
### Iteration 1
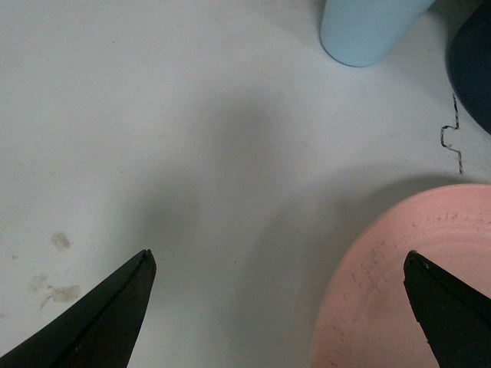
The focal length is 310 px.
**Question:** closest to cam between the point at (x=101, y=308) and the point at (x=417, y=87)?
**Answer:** the point at (x=101, y=308)

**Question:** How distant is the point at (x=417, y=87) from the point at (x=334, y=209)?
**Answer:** approx. 131 mm

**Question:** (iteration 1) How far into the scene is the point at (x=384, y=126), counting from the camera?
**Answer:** approx. 230 mm


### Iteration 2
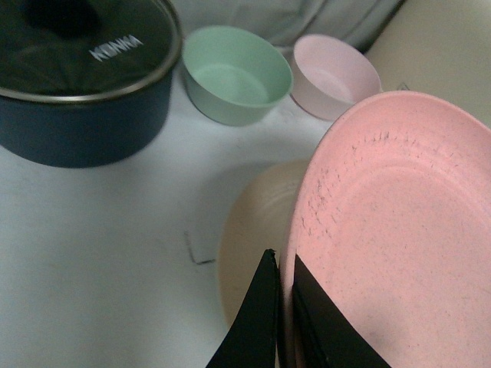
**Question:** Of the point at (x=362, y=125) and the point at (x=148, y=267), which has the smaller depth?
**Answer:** the point at (x=362, y=125)

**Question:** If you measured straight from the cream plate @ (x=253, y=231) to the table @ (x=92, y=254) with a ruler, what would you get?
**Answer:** approx. 126 mm

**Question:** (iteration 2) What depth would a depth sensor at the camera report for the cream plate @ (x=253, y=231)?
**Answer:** approx. 259 mm

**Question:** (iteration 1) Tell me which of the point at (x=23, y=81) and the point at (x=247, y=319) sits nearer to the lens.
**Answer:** the point at (x=247, y=319)

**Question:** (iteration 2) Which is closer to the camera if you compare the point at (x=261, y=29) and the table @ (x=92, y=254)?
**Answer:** the table @ (x=92, y=254)

